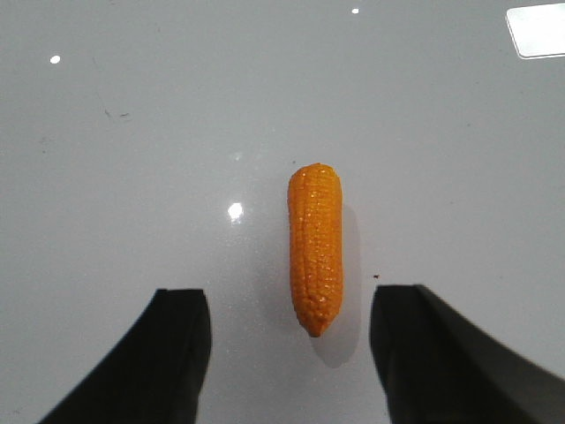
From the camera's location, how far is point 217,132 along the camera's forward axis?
443 millimetres

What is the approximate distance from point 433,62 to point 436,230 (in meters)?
0.190

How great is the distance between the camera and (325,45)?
48.2 cm

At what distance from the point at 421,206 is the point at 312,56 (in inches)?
8.39

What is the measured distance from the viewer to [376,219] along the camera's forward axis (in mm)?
369

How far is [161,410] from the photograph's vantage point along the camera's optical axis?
0.247 feet

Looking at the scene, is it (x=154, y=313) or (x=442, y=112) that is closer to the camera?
(x=154, y=313)

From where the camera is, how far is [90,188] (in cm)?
43.1

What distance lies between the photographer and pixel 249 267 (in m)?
0.365

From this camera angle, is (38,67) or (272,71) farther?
(38,67)

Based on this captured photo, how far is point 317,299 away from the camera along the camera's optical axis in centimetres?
30.5

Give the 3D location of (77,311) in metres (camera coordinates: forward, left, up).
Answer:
(0.365, 0.168, -0.091)

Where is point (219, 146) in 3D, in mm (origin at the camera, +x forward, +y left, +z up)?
(434, 60, 56)

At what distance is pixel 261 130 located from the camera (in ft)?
1.430

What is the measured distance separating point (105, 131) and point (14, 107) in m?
0.133

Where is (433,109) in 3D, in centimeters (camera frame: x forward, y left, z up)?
(41.6, -14.6, 8.8)

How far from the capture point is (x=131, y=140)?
45.6 centimetres

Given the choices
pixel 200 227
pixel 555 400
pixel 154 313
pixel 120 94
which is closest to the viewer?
pixel 555 400

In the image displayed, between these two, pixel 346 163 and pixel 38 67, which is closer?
pixel 346 163

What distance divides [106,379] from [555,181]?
0.384 metres

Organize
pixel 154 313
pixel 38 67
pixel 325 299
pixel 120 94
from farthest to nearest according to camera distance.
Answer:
pixel 38 67 → pixel 120 94 → pixel 325 299 → pixel 154 313

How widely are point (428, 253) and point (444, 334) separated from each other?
0.891 ft

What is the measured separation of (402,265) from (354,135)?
13.6 cm
